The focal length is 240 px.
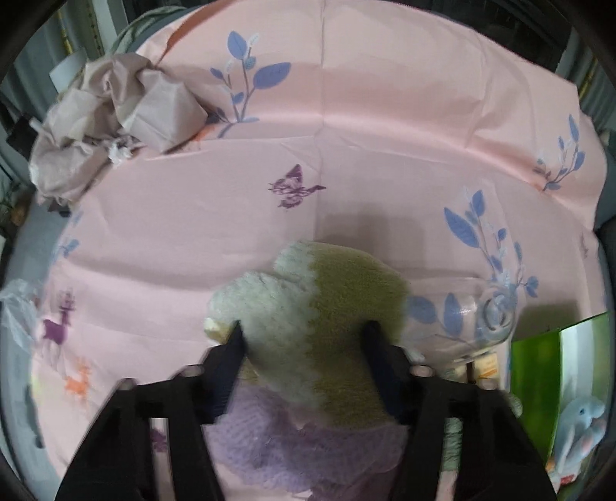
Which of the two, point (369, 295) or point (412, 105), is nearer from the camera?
point (369, 295)

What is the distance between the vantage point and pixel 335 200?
0.227m

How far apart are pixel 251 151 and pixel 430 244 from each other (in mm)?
223

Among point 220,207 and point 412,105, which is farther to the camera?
point 412,105

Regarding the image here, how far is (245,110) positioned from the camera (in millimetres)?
302

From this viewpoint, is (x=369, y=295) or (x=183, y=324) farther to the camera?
(x=183, y=324)

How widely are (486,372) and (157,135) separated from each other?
44.1cm

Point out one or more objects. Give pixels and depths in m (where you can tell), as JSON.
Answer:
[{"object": "fuzzy cream-and-olive plush toy", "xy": [327, 308], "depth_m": 0.099}, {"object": "lilac mesh bath pouf", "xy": [277, 442]}, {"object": "pink deer-print sheet", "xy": [385, 126], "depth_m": 0.288}]

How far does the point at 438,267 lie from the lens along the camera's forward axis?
20.1 cm

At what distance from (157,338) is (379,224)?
23.0 cm

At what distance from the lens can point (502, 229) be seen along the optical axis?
0.217 metres

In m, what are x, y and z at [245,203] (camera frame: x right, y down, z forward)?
(-0.060, -0.060, 0.225)

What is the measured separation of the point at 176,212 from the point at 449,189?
0.312 m

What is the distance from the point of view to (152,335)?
0.174 m

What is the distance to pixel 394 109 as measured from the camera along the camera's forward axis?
268 millimetres

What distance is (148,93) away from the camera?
0.203 meters

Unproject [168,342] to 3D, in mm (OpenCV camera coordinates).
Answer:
(-119, 68, 173)

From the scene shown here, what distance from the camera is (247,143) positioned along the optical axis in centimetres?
26.1
